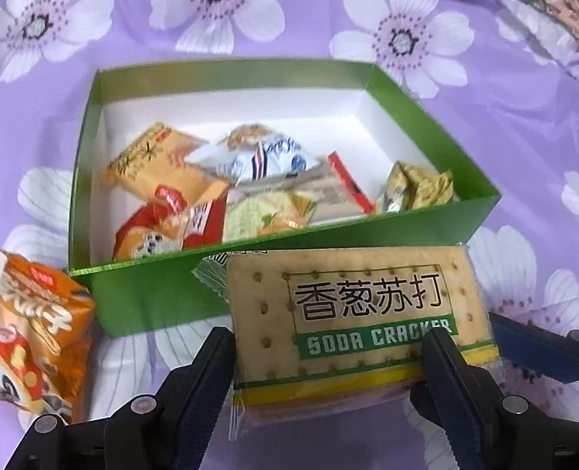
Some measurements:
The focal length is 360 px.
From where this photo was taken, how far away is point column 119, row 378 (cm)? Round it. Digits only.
17
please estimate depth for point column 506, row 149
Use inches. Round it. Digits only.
16
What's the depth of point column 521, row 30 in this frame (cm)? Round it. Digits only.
47
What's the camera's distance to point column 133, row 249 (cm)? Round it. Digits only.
20
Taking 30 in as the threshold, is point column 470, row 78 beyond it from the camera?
No.
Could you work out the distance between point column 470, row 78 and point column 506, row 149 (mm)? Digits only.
173
